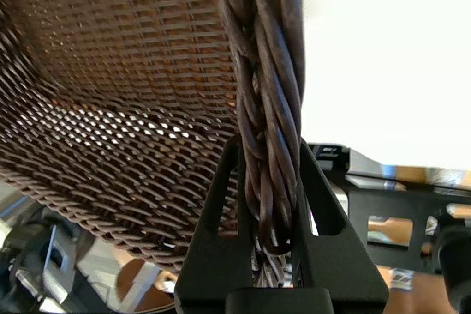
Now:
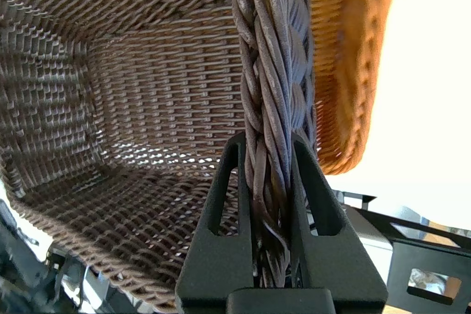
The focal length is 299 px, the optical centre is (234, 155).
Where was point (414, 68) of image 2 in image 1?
[346, 16]
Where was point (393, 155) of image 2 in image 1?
[339, 106]
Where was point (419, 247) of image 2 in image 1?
[372, 196]
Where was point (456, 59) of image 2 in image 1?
[380, 3]
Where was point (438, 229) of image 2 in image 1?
[390, 177]
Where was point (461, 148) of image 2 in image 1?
[397, 91]
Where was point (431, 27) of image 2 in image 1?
out of view
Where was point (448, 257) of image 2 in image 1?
[398, 201]
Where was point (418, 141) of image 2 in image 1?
[359, 89]
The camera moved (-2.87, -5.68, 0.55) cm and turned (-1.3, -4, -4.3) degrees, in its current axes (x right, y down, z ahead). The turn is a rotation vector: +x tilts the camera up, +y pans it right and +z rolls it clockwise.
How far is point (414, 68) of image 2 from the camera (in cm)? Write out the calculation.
Match in image 1: (346, 16)
Lens distortion: small
With the camera's turn undone = (346, 16) rotated by (1.3, 4, 4.3) degrees = (383, 13)
Disparity in y = 13 − 68 = -55 px
Pixels from centre = 13 − 155 = -142 px
Depth = (focal length × move down − pixels from centre × move ahead) / disparity = (299 × (-5.68) − (-142) × 0.55) / (-55) = (-1698.32 − (-78.1)) / (-55) = -1620.22 / (-55) = 29.5 cm
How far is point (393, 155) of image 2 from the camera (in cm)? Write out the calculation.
Match in image 1: (339, 106)
Lens distortion: small
With the camera's turn undone = (339, 106) rotated by (1.3, 4, 4.3) degrees = (367, 107)
Disparity in y = 107 − 155 = -48 px
Pixels from centre = 107 − 155 = -48 px
Depth = (focal length × move down − pixels from centre × move ahead) / disparity = (299 × (-5.68) − (-48) × 0.55) / (-48) = (-1698.32 − (-26.4)) / (-48) = -1671.92 / (-48) = 34.8 cm
